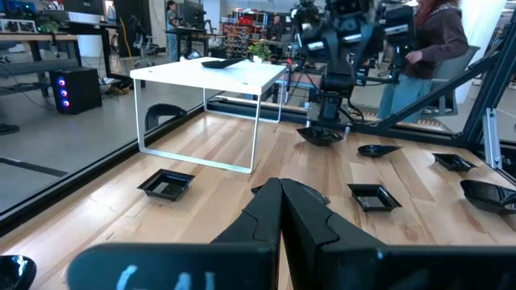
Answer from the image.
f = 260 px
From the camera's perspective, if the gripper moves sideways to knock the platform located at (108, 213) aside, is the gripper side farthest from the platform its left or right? right
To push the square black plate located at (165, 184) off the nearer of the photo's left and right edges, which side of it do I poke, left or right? right
